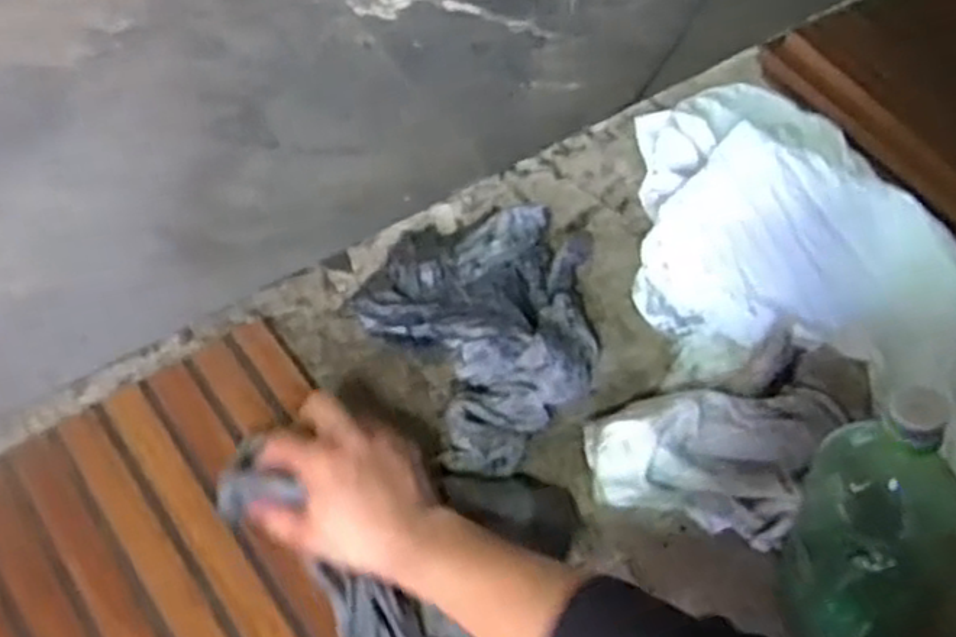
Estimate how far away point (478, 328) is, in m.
0.664
